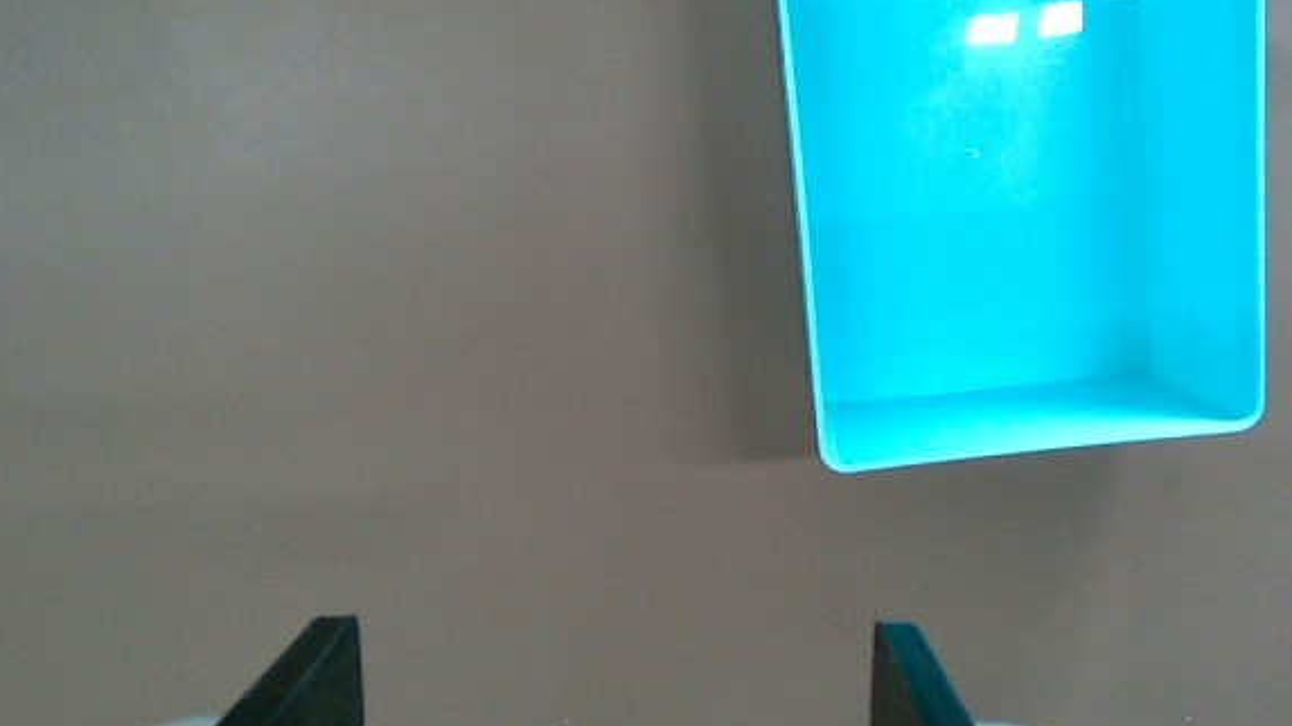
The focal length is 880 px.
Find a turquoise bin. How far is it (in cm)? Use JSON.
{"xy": [1020, 3], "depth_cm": 52.8}
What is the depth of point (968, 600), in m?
0.593
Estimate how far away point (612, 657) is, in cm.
60.5
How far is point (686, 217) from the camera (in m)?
0.555
